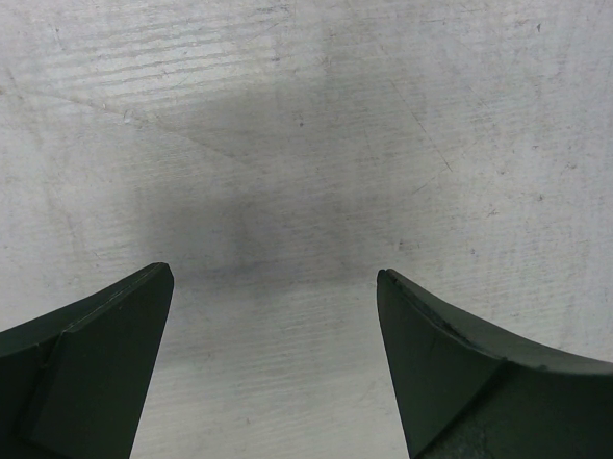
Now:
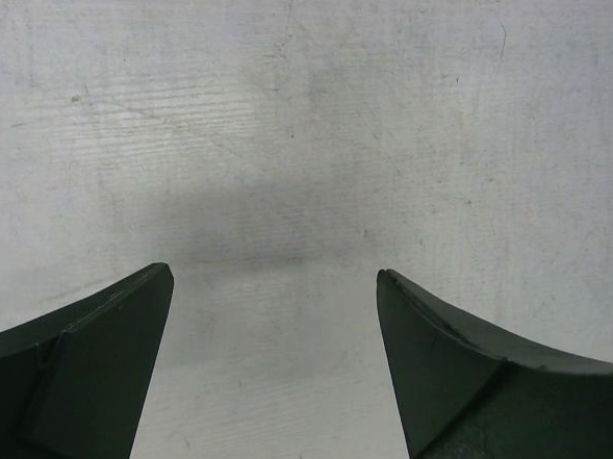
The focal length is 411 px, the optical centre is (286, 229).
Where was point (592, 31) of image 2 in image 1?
out of view
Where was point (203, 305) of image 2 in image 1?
[197, 339]
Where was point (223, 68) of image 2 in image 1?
[199, 33]
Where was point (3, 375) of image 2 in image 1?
on the gripper
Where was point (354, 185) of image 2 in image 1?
[386, 185]
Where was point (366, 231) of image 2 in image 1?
[402, 242]
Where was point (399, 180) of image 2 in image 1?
[447, 175]
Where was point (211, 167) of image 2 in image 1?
[194, 172]
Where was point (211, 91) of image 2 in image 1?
[185, 68]
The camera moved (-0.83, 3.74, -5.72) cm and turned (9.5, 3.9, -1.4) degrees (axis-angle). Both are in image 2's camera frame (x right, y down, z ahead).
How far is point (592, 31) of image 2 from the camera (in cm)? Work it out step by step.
Match in image 1: out of view, so can't triangulate
Depth ≈ 25.3 cm
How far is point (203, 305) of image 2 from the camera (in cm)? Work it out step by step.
Match in image 1: (197, 339)
Lens distortion: small
Corrected for the turn = (197, 339) rotated by (-9.5, -3.9, 1.4) degrees = (157, 416)
Disparity in y = 416 - 305 = 111 px
Pixels from centre = 416 - 229 = 187 px
Depth = (focal length · move down - pixels from centre · move ahead) / disparity = (411 · 3.74 - 187 · (-5.72)) / 111 = (1537.14 - (-1069.64)) / 111 = 2606.78 / 111 = 23.5 cm
